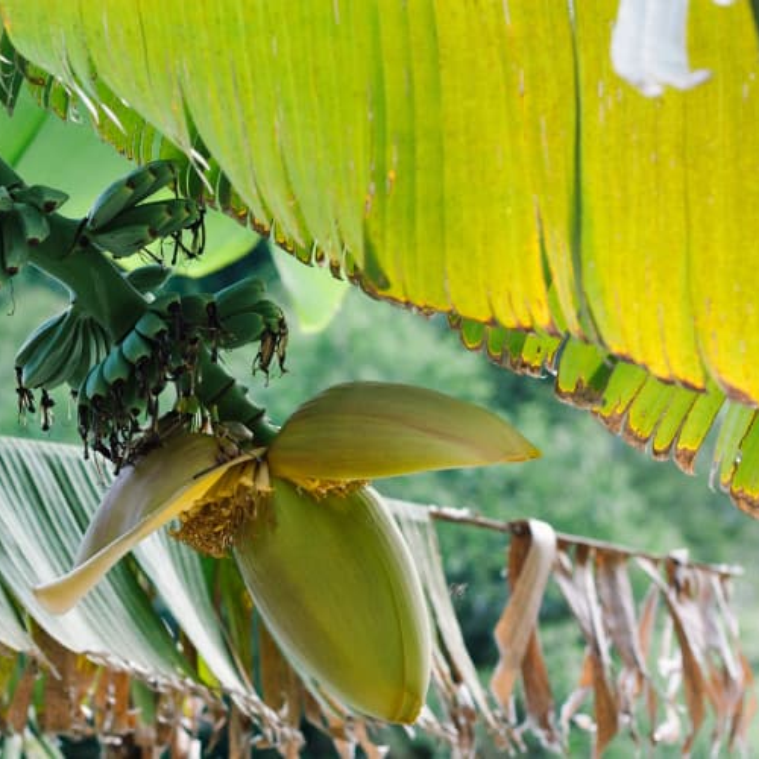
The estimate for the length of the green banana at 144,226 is 8 centimetres.
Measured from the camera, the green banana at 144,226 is 141 centimetres away.
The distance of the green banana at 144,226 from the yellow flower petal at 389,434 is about 25 centimetres.
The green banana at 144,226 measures 3 centimetres across.
